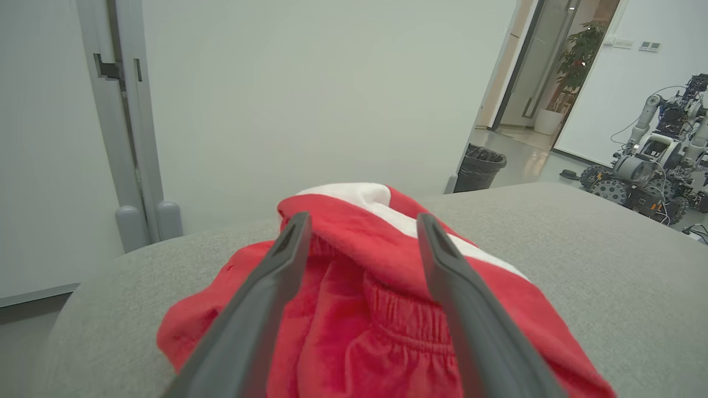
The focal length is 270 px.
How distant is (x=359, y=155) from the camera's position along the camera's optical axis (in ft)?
2.530

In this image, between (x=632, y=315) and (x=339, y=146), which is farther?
(x=339, y=146)

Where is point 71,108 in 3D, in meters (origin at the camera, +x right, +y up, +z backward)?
(-0.451, 0.146, -0.414)

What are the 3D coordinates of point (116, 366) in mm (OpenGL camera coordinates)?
(-165, -118, -182)

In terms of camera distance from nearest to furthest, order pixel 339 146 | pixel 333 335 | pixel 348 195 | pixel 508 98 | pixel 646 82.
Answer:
pixel 333 335 → pixel 348 195 → pixel 339 146 → pixel 646 82 → pixel 508 98

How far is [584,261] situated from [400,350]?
405 mm

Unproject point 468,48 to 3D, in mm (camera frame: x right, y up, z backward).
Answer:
(347, 448, -795)

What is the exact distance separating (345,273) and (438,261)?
0.245 ft

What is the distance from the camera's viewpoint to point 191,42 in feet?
1.512

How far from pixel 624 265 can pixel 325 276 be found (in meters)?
0.484

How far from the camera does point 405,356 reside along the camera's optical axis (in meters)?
0.112

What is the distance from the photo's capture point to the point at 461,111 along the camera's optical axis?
0.910 meters

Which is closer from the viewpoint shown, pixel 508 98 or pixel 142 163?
pixel 142 163

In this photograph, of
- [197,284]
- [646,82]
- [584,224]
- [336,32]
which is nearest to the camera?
[197,284]

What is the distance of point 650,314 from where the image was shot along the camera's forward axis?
29.5 cm

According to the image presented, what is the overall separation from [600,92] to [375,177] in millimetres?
3439

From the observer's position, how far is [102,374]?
179 millimetres

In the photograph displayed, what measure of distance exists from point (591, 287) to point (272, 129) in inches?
24.08

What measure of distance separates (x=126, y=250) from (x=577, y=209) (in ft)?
3.156

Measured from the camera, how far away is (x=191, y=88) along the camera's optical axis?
49.3 centimetres

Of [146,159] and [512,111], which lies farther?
[512,111]

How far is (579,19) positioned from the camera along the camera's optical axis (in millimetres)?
3400

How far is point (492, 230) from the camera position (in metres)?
0.407
